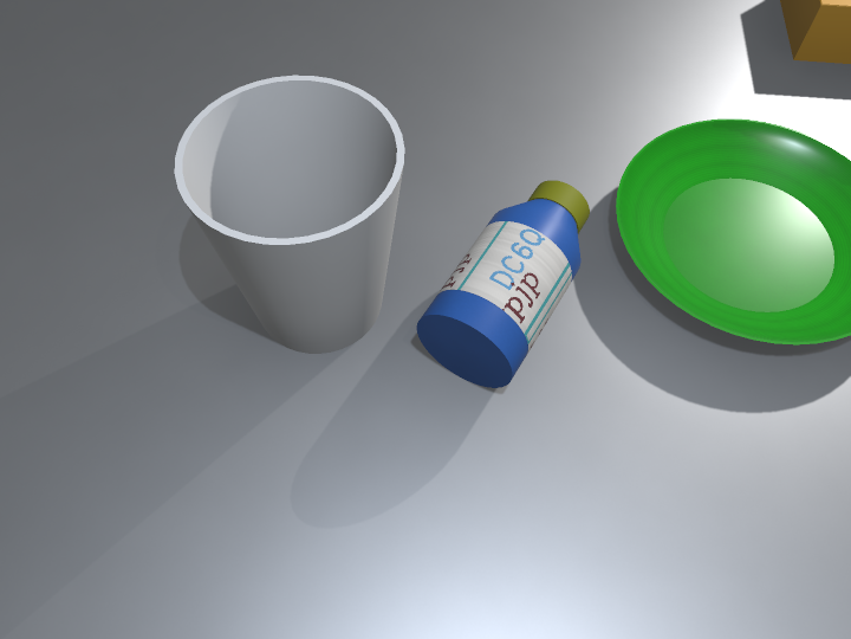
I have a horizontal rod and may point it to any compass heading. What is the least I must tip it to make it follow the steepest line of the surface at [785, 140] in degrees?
38°.
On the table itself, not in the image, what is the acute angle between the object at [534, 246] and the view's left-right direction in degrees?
59°.
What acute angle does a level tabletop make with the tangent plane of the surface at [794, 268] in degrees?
0°.
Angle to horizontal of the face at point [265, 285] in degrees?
83°.
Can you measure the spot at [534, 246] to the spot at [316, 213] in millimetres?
109 mm.
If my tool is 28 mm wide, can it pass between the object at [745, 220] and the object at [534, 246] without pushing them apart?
No.
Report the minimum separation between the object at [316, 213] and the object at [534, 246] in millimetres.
23 mm.
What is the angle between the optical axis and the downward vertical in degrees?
32°.
